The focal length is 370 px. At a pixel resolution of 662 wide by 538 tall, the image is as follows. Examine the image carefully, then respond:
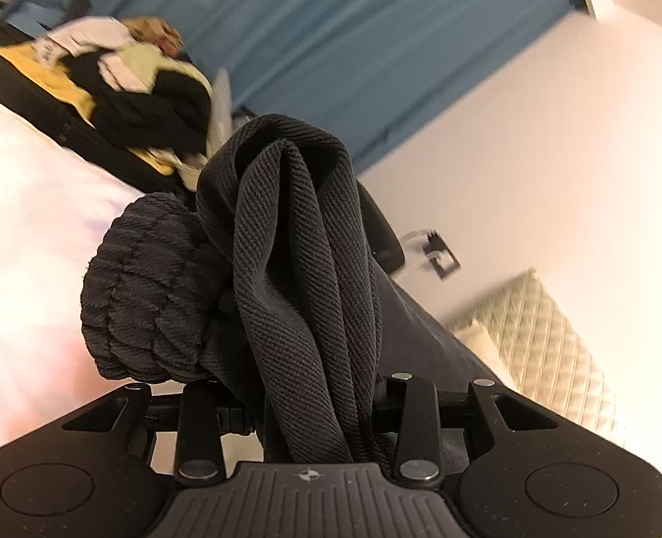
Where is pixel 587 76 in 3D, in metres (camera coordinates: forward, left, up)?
(1.175, -1.137, 0.833)

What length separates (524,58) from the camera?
4.744 feet

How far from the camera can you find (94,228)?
387 millimetres

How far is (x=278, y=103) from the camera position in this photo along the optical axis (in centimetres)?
145.5

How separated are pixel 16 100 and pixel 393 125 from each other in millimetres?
1538

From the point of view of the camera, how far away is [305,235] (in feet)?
0.288

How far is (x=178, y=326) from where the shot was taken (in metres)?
0.097

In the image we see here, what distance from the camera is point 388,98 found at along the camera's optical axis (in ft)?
5.103

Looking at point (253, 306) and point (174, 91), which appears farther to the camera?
point (174, 91)

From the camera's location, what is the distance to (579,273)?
0.960 m

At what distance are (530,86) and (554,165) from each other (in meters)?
0.494

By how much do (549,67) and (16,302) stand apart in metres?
1.960

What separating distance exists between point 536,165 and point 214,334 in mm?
1443

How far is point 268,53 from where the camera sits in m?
1.273

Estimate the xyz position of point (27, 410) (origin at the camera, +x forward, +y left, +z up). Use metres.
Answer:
(0.207, 0.240, -0.114)

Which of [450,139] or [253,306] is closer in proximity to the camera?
[253,306]

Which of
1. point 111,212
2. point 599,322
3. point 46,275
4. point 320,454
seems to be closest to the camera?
point 320,454

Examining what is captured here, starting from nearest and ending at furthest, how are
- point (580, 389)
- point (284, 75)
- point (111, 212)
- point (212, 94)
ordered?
point (111, 212)
point (580, 389)
point (212, 94)
point (284, 75)

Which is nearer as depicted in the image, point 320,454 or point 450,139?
point 320,454

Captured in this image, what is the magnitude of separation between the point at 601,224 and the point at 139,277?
50.29 inches

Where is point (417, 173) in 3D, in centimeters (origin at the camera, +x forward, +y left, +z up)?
(160.1, -38.8, 42.4)

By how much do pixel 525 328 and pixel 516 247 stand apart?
34.1 cm

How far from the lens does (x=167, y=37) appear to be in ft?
3.283
